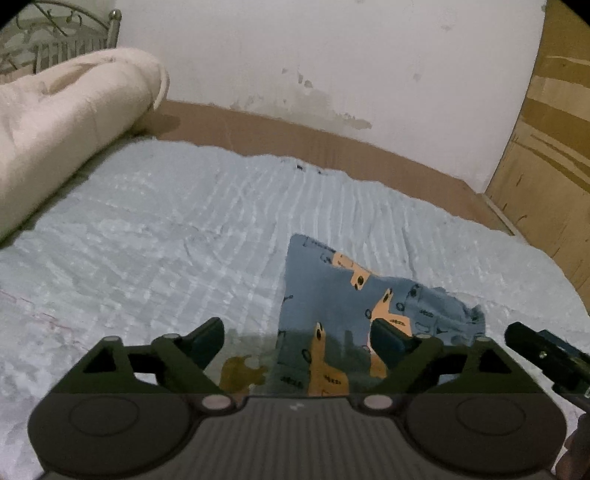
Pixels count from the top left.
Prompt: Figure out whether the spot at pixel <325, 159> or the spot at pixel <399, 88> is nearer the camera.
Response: Of the spot at pixel <399, 88> and the spot at pixel <325, 159>, the one in front from the camera's view is the spot at pixel <325, 159>.

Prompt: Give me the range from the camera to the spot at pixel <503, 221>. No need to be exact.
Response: The range from the camera to the spot at pixel <503, 221> is 0.99 metres.

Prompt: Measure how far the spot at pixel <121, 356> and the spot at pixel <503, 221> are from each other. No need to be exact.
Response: The vector from the spot at pixel <121, 356> to the spot at pixel <503, 221> has a length of 1.37 metres.

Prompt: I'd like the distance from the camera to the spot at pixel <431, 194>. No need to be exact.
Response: The spot at pixel <431, 194> lies at roughly 0.88 metres from the camera.

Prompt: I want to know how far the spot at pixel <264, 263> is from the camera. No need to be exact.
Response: The distance between the camera and the spot at pixel <264, 263> comes out to 0.31 metres.

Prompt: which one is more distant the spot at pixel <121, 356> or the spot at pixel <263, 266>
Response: Comparing the spot at pixel <263, 266> and the spot at pixel <121, 356>, the more distant object is the spot at pixel <263, 266>.

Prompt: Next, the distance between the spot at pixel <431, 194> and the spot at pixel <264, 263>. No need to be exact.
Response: The straight-line distance between the spot at pixel <431, 194> and the spot at pixel <264, 263> is 0.79 metres.

